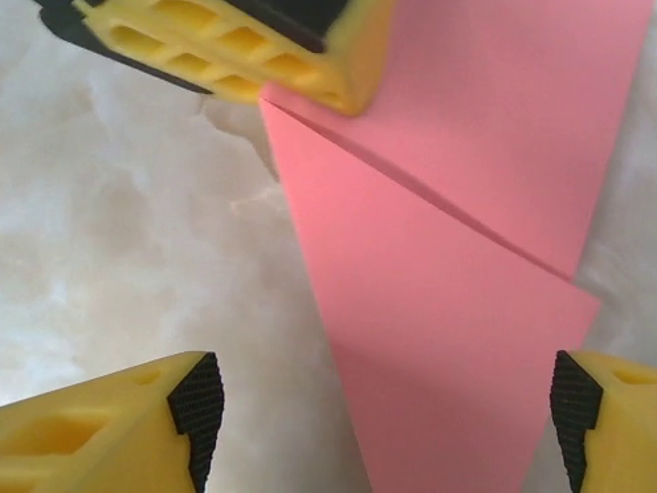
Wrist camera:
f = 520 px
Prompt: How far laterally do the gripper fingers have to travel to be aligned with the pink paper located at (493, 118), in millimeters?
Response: 34 right

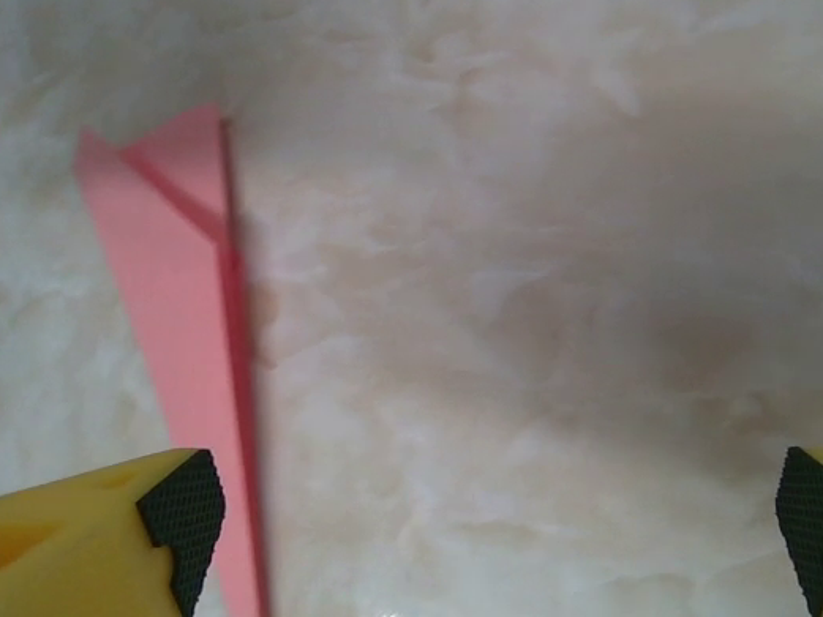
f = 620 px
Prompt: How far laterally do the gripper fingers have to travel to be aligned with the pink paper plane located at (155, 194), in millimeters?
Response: 131 left

